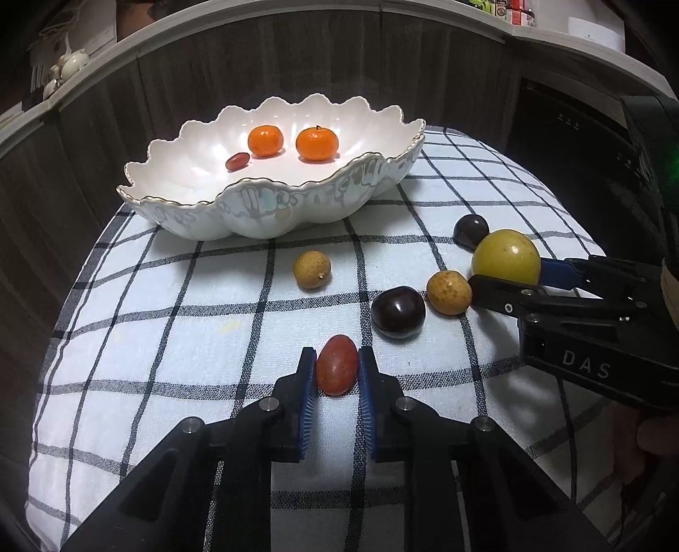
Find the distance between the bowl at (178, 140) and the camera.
About 23.3 cm.
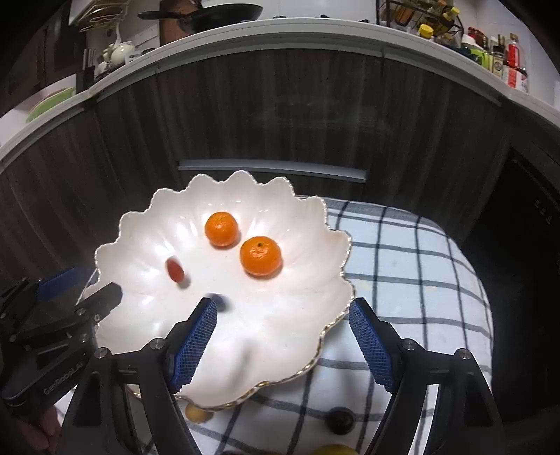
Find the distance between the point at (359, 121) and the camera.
About 43.3 cm.
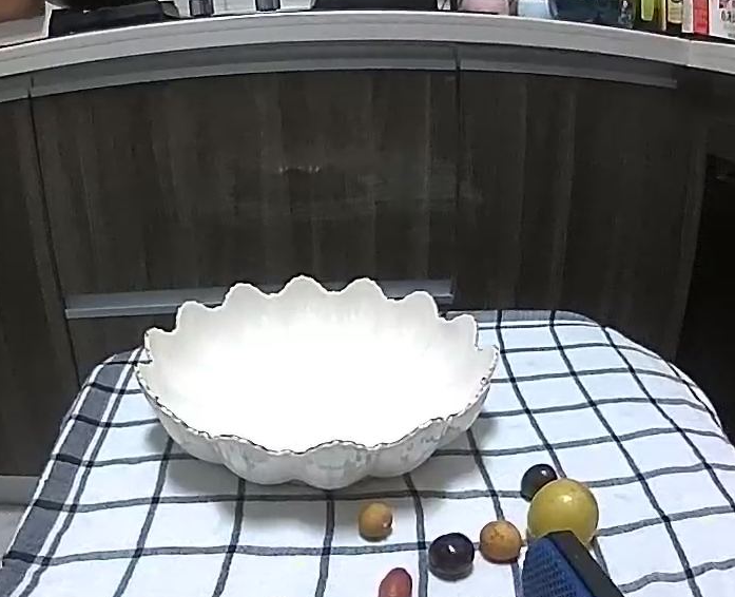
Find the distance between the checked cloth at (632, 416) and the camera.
About 53.4 cm.
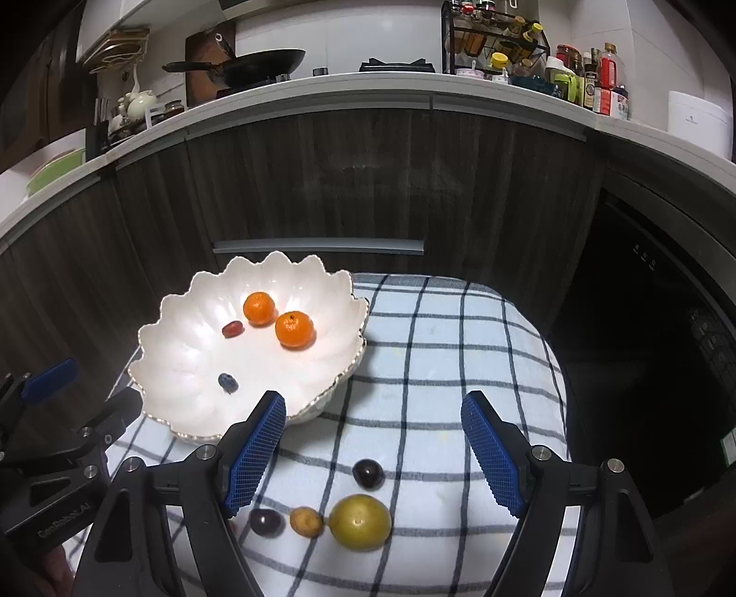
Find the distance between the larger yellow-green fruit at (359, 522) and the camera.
About 15.4 cm.
